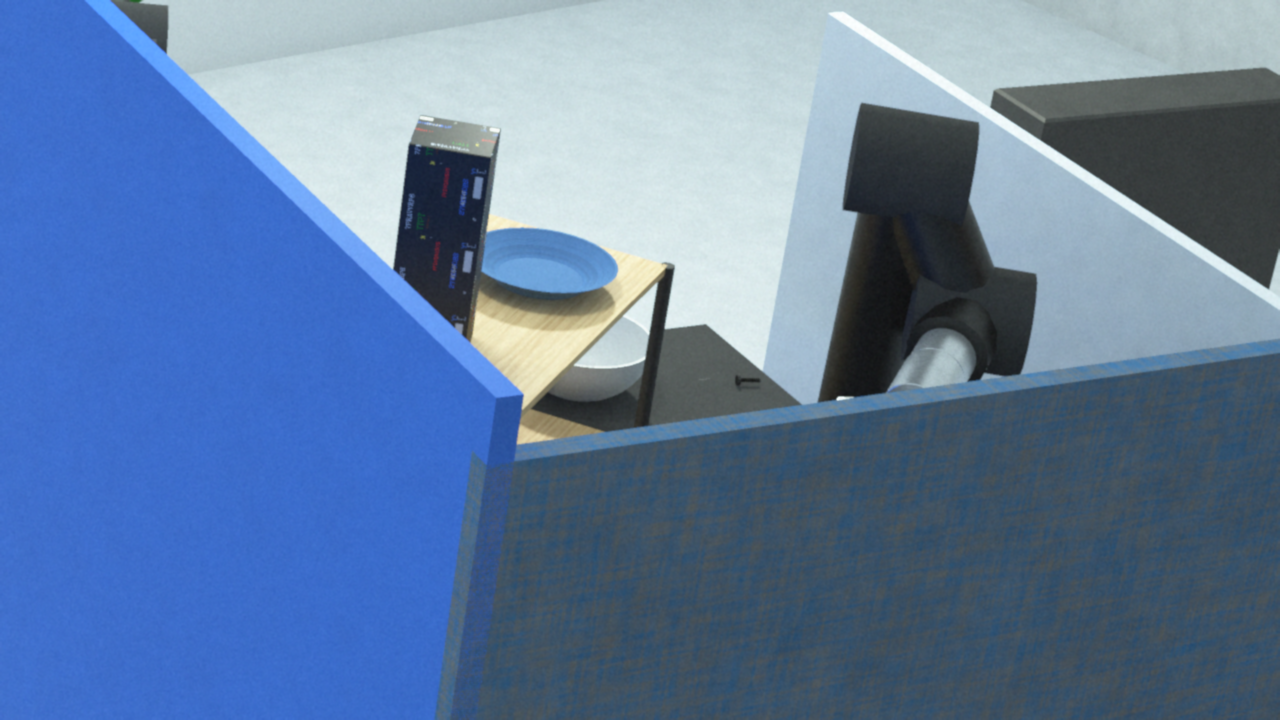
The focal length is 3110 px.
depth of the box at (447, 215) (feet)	9
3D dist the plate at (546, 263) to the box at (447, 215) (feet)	1
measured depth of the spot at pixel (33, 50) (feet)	8
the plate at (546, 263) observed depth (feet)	10
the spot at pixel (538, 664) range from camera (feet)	7
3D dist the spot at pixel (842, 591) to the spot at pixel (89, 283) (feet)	2
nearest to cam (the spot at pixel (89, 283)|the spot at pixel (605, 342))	spot at pixel (89, 283)
